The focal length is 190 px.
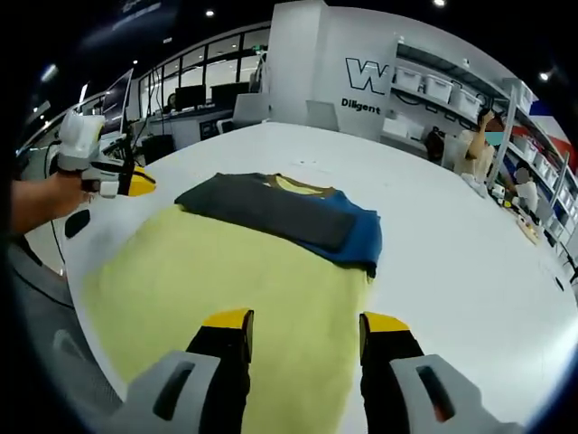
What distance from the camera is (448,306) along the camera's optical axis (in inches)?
7.15

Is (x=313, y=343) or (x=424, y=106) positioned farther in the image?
(x=424, y=106)

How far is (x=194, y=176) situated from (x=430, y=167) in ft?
3.022

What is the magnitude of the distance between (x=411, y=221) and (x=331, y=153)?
0.373m

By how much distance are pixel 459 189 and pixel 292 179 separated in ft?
2.227

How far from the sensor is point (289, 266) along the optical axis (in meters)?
0.223

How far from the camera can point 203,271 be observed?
0.202m

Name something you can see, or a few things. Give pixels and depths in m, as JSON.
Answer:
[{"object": "garment", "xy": [289, 212], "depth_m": 0.296}, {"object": "white table", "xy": [452, 271], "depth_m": 0.231}]

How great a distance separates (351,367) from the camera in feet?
0.440

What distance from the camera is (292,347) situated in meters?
0.149

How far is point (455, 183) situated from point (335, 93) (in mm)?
2183

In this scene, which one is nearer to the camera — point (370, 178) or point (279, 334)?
point (279, 334)

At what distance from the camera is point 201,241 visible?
0.781 ft

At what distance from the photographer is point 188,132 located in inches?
67.75

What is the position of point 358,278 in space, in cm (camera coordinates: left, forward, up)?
(-6.5, 20.5, -5.8)

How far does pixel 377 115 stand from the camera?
204.9 centimetres

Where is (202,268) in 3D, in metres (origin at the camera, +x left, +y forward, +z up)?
(0.118, 0.205, -0.051)

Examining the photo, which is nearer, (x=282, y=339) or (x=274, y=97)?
(x=282, y=339)
